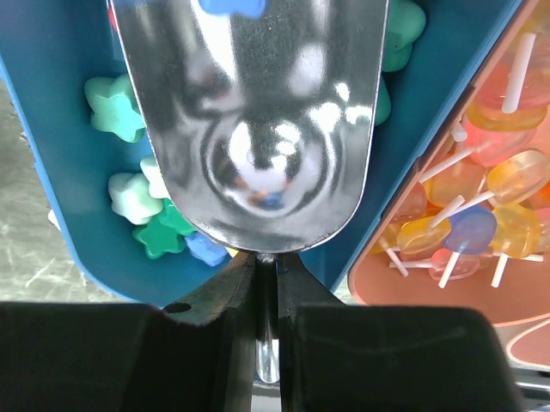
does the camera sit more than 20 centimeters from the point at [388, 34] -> no
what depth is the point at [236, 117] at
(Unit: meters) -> 0.081 meters
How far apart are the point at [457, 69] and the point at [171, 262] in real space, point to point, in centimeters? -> 14.1 centimeters
